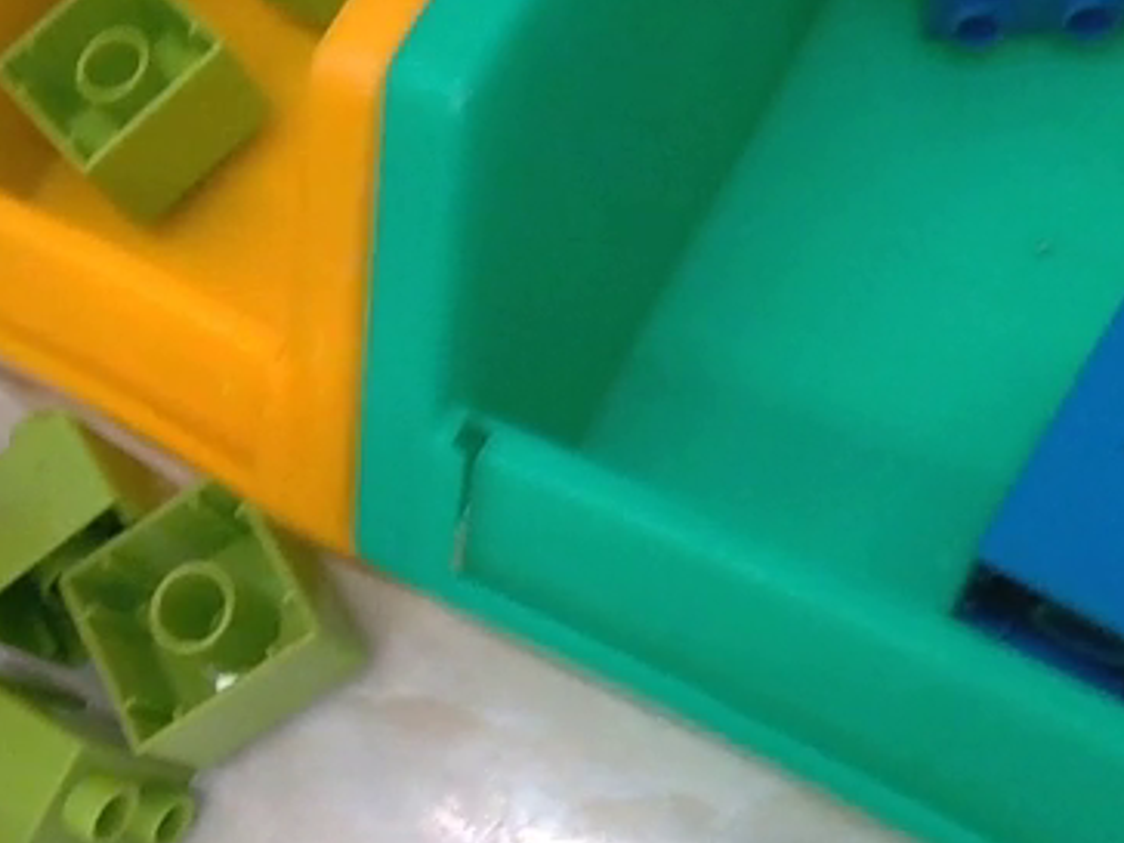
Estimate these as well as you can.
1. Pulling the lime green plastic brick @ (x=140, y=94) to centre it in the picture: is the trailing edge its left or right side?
left
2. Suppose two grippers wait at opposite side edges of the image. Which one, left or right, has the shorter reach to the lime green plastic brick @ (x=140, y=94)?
left
